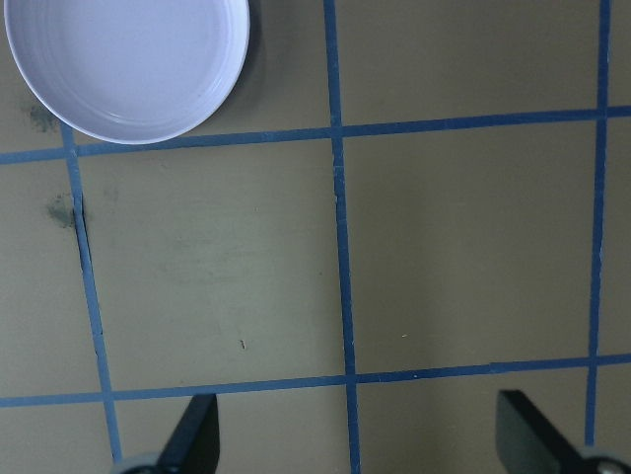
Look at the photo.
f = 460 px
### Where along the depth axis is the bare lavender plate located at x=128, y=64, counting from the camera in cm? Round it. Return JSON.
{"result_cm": 40}

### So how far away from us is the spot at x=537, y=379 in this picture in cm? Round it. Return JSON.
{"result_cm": 46}

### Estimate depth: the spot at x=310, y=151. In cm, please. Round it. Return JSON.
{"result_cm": 41}

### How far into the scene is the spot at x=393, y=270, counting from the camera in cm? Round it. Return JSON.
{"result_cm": 43}

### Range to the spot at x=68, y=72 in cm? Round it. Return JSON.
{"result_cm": 39}

